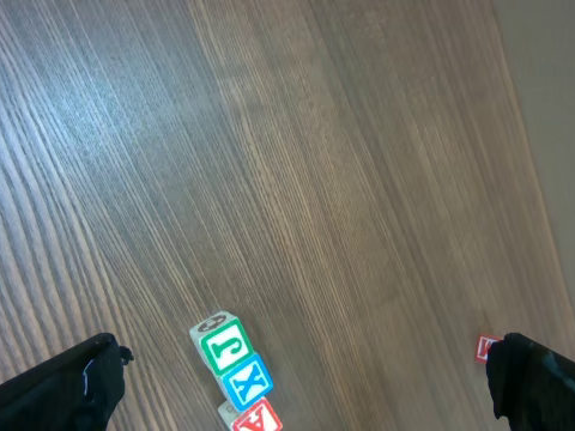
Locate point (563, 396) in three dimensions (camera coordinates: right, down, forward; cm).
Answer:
(5.1, 3.4, 6.8)

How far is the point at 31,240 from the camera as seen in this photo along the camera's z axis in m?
0.244

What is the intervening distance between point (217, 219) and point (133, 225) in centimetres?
5.8

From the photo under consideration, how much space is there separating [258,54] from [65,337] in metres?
0.246

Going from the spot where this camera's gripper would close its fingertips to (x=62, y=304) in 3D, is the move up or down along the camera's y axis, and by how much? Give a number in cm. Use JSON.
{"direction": "down", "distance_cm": 2.2}

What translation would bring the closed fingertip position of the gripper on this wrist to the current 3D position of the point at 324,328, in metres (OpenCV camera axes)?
(0.026, 0.063, 0.236)

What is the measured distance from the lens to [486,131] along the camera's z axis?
44.4cm

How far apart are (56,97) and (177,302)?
0.154 meters

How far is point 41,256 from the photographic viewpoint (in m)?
0.245

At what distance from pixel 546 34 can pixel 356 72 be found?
0.251m

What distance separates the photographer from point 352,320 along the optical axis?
0.345m

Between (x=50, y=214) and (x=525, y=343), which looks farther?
(x=50, y=214)

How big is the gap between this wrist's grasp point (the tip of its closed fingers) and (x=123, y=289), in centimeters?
20.5

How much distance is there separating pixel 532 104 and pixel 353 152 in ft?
0.909

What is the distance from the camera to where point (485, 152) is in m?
0.441

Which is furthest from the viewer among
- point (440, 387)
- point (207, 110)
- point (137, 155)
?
point (440, 387)

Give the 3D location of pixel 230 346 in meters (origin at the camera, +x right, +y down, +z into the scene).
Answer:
(-0.038, 0.088, 0.264)

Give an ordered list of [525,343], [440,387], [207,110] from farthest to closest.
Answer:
[440,387], [207,110], [525,343]

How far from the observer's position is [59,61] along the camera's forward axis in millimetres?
255

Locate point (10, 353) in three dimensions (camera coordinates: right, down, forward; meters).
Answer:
(-0.162, 0.081, 0.236)

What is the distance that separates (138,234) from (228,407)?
0.451 feet

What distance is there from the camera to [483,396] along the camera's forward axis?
0.417 m

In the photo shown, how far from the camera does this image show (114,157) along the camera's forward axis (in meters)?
0.266

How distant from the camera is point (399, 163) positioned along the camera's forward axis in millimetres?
379

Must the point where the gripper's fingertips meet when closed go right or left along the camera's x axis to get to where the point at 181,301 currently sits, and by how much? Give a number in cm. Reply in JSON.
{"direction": "left", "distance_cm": 8.0}

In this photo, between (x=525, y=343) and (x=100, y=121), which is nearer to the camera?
(x=525, y=343)
